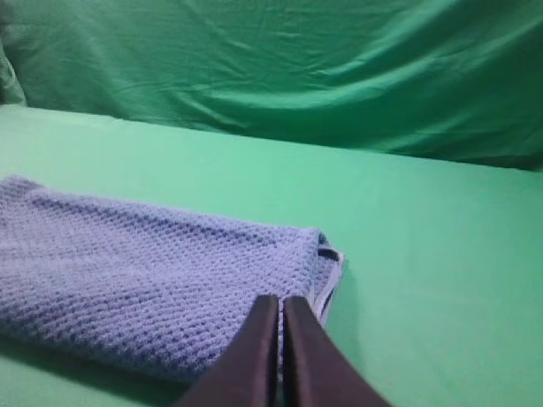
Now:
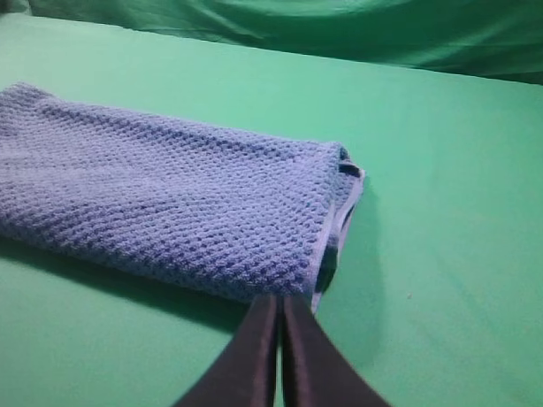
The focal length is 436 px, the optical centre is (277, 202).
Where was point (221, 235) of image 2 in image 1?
[203, 325]
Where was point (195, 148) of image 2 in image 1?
[180, 235]
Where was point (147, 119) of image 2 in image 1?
[134, 208]
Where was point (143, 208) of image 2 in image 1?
[127, 298]
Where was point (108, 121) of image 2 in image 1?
[96, 210]
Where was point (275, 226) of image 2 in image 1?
hidden
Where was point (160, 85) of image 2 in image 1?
[148, 172]
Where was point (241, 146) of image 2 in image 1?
[225, 233]
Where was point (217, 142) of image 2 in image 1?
[202, 229]
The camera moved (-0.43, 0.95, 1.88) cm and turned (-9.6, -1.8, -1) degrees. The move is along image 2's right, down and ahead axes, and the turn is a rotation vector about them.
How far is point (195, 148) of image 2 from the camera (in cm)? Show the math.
In image 1: (180, 235)
Lens distortion: small
With the camera's turn undone = (180, 235) rotated by (9.6, 1.8, 1) degrees = (194, 160)
Disparity in y = 160 − 148 = 12 px
Pixels from centre = 160 − 202 = -42 px
Depth = (focal length × move down − pixels from centre × move ahead) / disparity = (436 × 0.95 − (-42) × 1.88) / 12 = (414.2 − (-78.96)) / 12 = 493.16 / 12 = 41.1 cm
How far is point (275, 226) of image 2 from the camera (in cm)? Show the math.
In image 1: hidden, so can't triangulate
Estimated depth ≈ 31.0 cm
